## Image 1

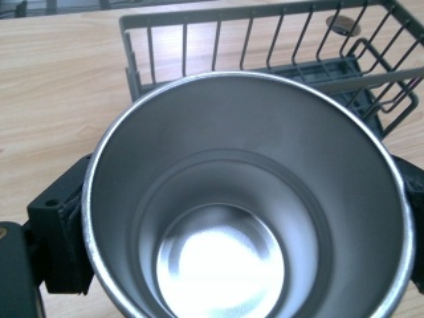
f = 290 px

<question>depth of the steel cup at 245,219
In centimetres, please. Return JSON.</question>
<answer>{"value_cm": 12.9}</answer>
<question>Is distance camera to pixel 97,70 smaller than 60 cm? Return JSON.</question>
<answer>{"value": true}</answer>
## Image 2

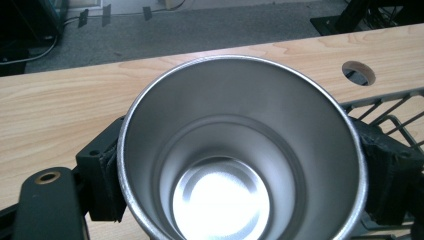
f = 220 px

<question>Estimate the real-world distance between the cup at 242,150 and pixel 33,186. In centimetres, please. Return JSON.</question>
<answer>{"value_cm": 9.1}</answer>
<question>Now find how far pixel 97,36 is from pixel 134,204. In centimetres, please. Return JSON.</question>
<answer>{"value_cm": 143.1}</answer>
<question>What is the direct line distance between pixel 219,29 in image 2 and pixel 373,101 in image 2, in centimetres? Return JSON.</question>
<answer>{"value_cm": 128.6}</answer>
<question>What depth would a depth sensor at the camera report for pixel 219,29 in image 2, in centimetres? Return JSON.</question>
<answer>{"value_cm": 133.0}</answer>
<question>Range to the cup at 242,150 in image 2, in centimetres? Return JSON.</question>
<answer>{"value_cm": 12.2}</answer>
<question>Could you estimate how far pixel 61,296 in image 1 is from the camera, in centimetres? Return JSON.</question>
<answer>{"value_cm": 19.7}</answer>
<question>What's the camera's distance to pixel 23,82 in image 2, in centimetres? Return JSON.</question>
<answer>{"value_cm": 27.6}</answer>
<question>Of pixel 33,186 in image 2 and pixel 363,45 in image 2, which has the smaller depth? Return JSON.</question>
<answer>{"value": "pixel 33,186 in image 2"}</answer>
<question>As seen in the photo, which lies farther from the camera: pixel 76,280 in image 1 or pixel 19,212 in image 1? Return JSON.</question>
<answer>{"value": "pixel 19,212 in image 1"}</answer>
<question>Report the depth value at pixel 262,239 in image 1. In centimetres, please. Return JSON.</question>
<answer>{"value_cm": 12.4}</answer>
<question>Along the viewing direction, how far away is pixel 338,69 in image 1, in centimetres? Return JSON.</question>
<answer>{"value_cm": 28.7}</answer>
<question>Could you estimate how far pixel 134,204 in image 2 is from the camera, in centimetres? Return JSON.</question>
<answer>{"value_cm": 6.1}</answer>
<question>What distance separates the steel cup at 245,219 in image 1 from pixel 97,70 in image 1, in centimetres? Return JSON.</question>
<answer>{"value_cm": 25.8}</answer>
